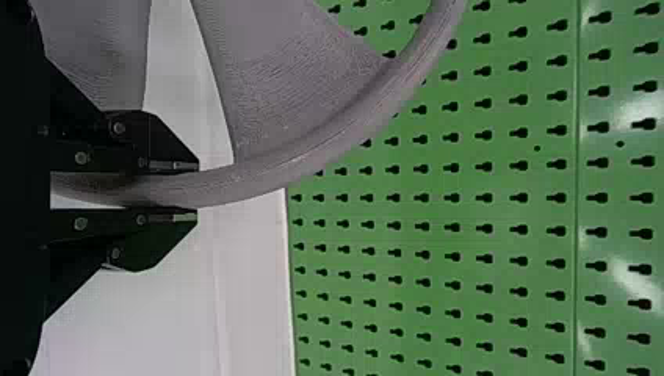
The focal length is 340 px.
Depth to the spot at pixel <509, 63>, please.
51.0 centimetres
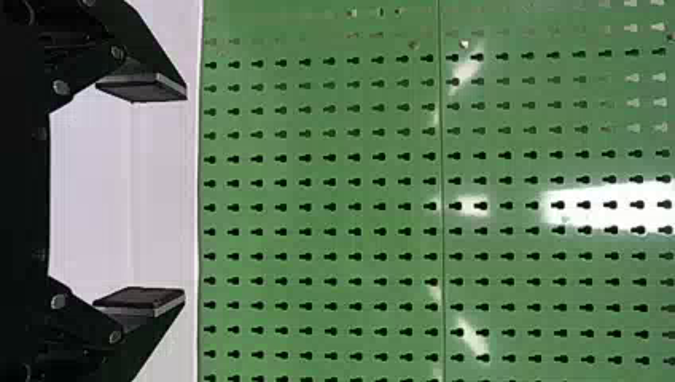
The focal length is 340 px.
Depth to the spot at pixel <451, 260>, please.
67.8 centimetres
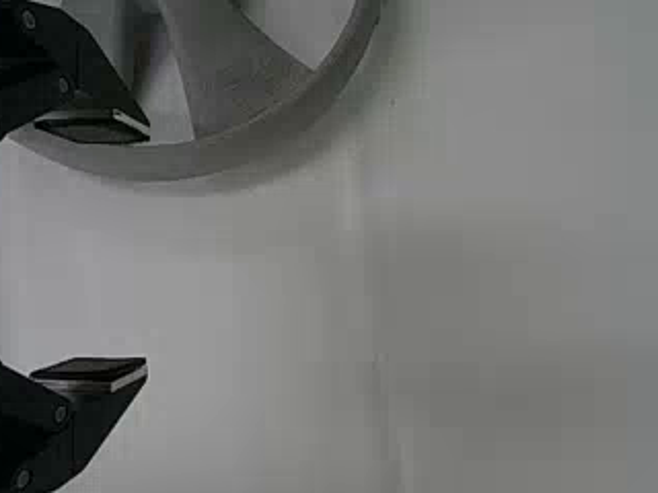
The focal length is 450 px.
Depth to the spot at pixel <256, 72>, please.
29.2 centimetres
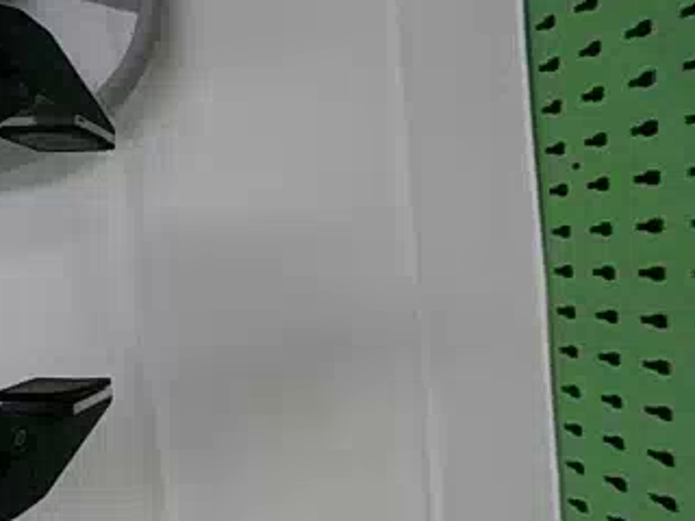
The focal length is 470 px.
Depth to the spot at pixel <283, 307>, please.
42.2 centimetres
